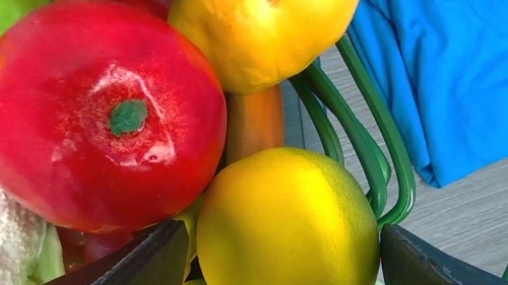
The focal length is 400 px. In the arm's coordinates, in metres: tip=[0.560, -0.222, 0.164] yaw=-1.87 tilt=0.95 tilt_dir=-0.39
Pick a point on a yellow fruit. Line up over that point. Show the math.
Yellow fruit: pixel (289, 236)
Where the gripper would land: (282, 232)
Offset right in the image ≈ -0.001 m
Offset up in the image ≈ 0.000 m
Image right, in the arm's axes = (cos(yaw), sin(yaw)) = (cos(-1.87), sin(-1.87)) = (-0.295, -0.956)
Image up, in the arm's axes = (-sin(yaw), cos(yaw)) = (0.956, -0.295)
Move = offset right * image right + offset up * image up = -0.001 * (-0.295, -0.956) + 0.000 * (0.956, -0.295) = (0.000, 0.001) m
Target = tip + move = (0.560, -0.222) + (0.000, 0.001) = (0.560, -0.221) m
Length of the move = sqrt(0.000^2 + 0.001^2) = 0.001 m
Lined up before the move (within 0.02 m)? 0.001 < 0.02, so yes
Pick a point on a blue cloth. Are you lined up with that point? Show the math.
Blue cloth: pixel (469, 28)
Where the gripper would land: (282, 232)
Offset right in the image ≈ 0.150 m
Offset up in the image ≈ 0.139 m
Image right, in the arm's axes = (cos(yaw), sin(yaw)) = (cos(-1.87), sin(-1.87)) = (-0.295, -0.956)
Image up, in the arm's axes = (-sin(yaw), cos(yaw)) = (0.956, -0.295)
Move = offset right * image right + offset up * image up = 0.150 * (-0.295, -0.956) + 0.139 * (0.956, -0.295) = (0.089, -0.184) m
Target = tip + move = (0.560, -0.222) + (0.089, -0.184) = (0.649, -0.406) m
Length of the move = sqrt(0.089^2 + (-0.184)^2) = 0.204 m
Lined up (within 0.02 m)? 0.204 >= 0.02, so no
